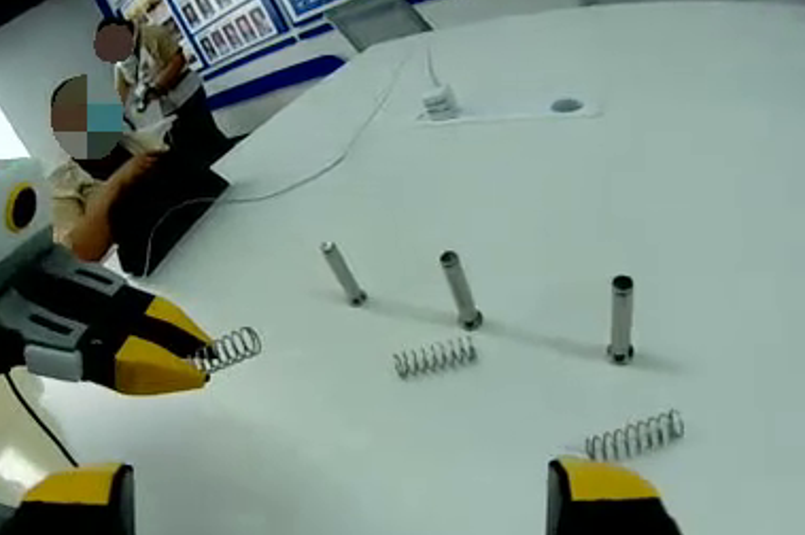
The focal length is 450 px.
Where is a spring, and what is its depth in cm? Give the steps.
Location: (440, 357)
Edge pixels: (394, 366), (474, 348)
Apparent span = √((474 - 394)² + (366 - 348)²) = 82 px
Real span ≈ 5.4 cm
Distance from the camera = focal length · real span / apparent span = 450 · 5.4 / 82 = 29.6 cm
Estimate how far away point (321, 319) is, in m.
0.363
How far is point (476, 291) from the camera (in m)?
0.311
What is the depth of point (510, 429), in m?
0.218
